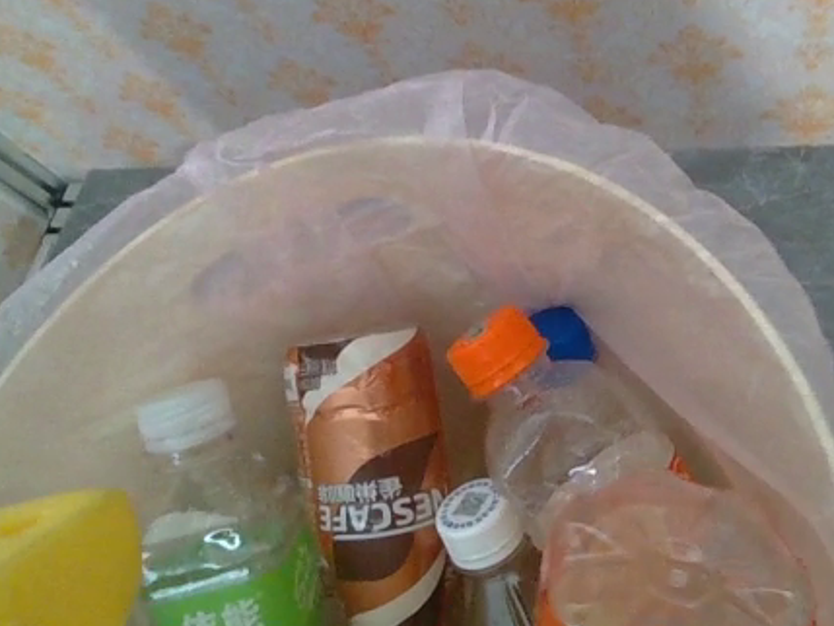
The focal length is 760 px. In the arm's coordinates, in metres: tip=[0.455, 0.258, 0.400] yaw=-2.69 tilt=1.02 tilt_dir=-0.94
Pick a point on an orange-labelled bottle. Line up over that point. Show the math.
Orange-labelled bottle: pixel (675, 607)
Going straight down, the gripper lands at: (625, 603)
Gap right in the image ≈ 0.011 m
Gap up in the image ≈ -0.001 m
Image right, in the arm's axes = (cos(yaw), sin(yaw)) = (cos(-2.69), sin(-2.69)) = (-0.900, -0.436)
Image up, in the arm's axes = (-sin(yaw), cos(yaw)) = (0.436, -0.900)
Move = gap right × image right + gap up × image up = 0.011 × (-0.900, -0.436) + (-0.001) × (0.436, -0.900) = (-0.010, -0.004) m
Target = tip + move = (0.455, 0.258) + (-0.010, -0.004) = (0.445, 0.254) m
Length of the move = √((-0.010)² + (-0.004)²) = 0.011 m
Lined up to begin with (within 0.02 m)? 0.011 < 0.02, so yes
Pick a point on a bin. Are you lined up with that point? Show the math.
Bin: pixel (461, 199)
Going straight down, the gripper lands at: (625, 603)
Gap right in the image ≈ -0.044 m
Gap up in the image ≈ 0.124 m
Image right, in the arm's axes = (cos(yaw), sin(yaw)) = (cos(-2.69), sin(-2.69)) = (-0.900, -0.436)
Image up, in the arm's axes = (-sin(yaw), cos(yaw)) = (0.436, -0.900)
Move = gap right × image right + gap up × image up = -0.044 × (-0.900, -0.436) + 0.124 × (0.436, -0.900) = (0.094, -0.092) m
Target = tip + move = (0.455, 0.258) + (0.094, -0.092) = (0.549, 0.166) m
Length of the move = √(0.094² + (-0.092)²) = 0.132 m
Lined up (within 0.02 m)? 0.132 ≥ 0.02, so no
